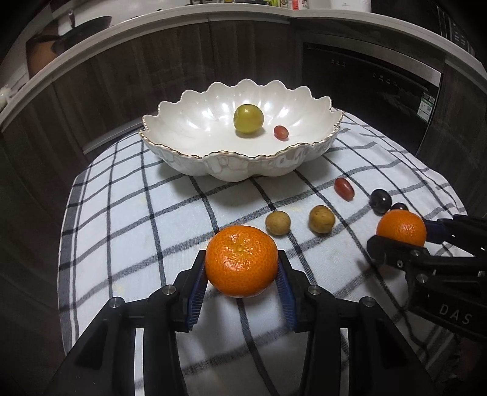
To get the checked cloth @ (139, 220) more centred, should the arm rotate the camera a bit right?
no
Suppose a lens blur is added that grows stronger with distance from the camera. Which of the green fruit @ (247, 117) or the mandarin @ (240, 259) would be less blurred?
the mandarin
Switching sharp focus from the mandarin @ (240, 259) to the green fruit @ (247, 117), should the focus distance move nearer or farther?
farther
